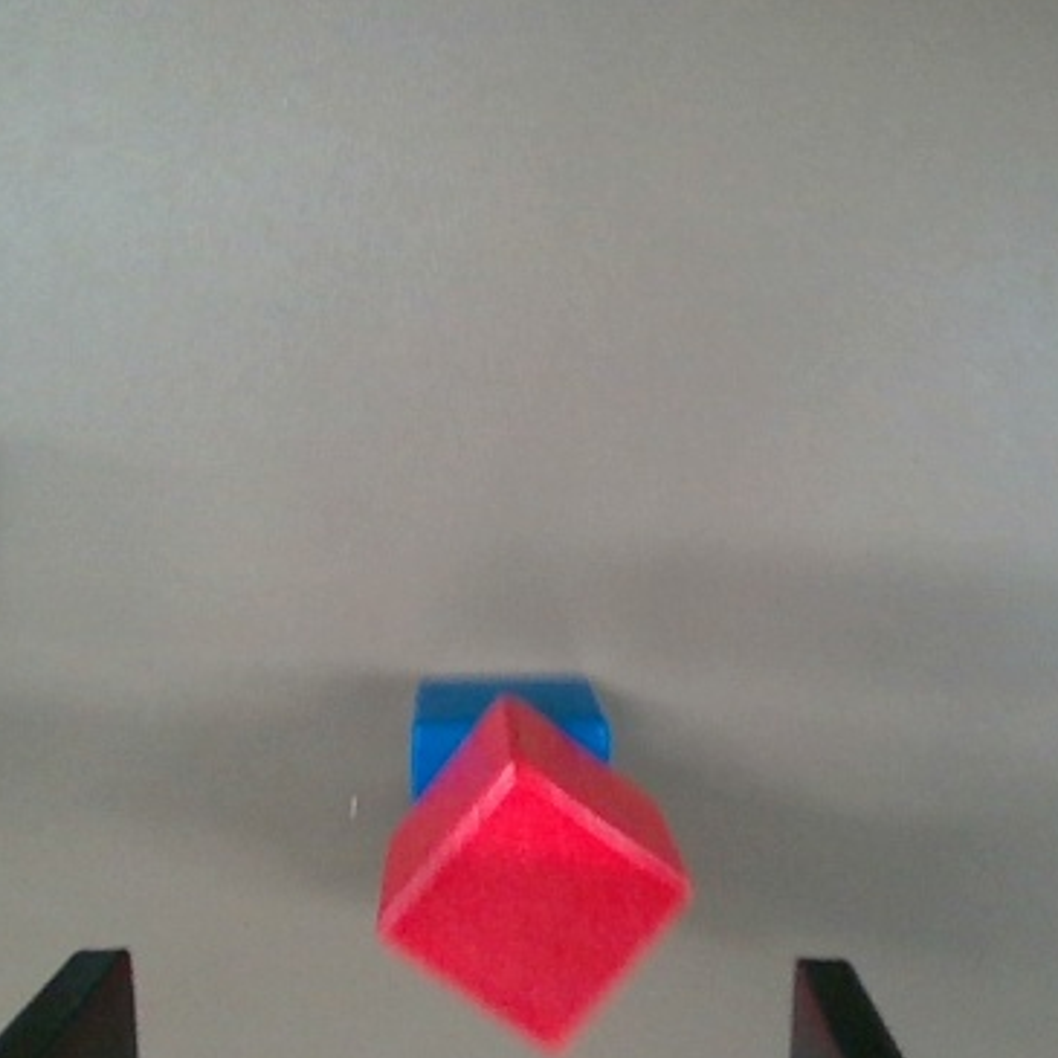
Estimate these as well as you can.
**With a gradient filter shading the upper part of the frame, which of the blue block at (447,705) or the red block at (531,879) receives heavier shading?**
The blue block

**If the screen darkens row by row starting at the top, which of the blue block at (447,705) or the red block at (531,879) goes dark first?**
The blue block

